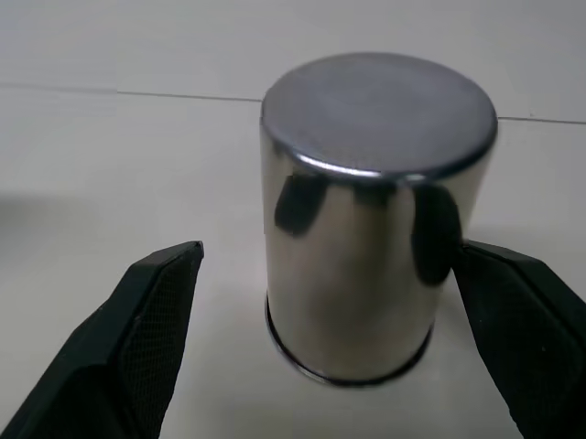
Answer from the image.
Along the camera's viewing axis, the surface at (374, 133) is 8 centimetres out.
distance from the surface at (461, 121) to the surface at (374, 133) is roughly 2 centimetres
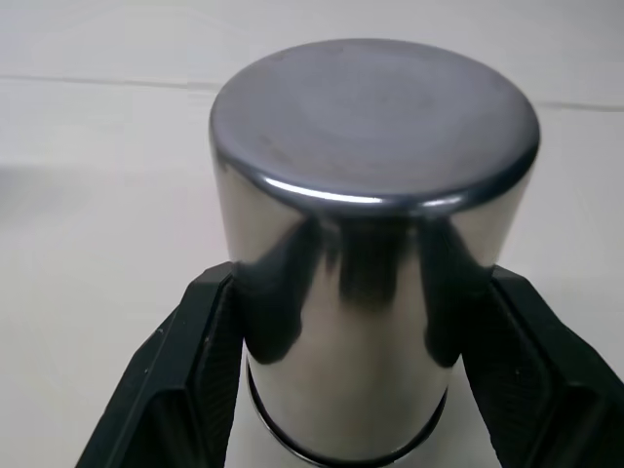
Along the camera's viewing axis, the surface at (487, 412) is 7 centimetres out.
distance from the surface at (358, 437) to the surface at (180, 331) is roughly 5 centimetres
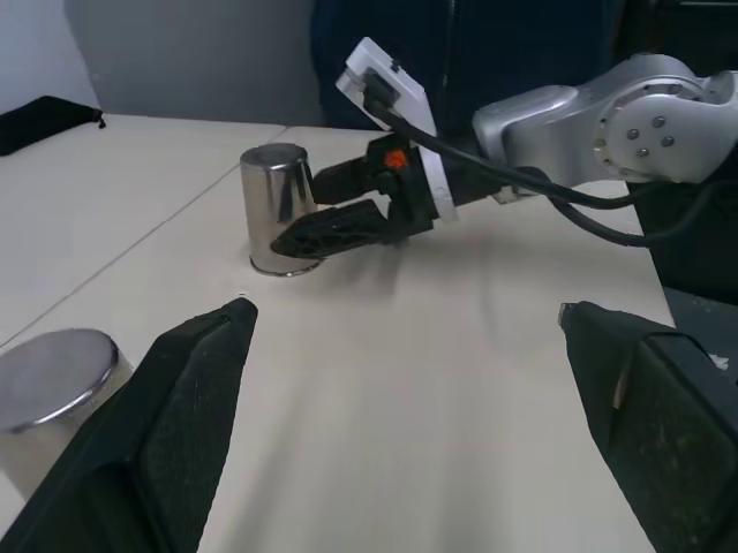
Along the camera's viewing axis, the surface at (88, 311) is 30 centimetres out.
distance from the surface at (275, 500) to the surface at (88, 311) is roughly 20 centimetres
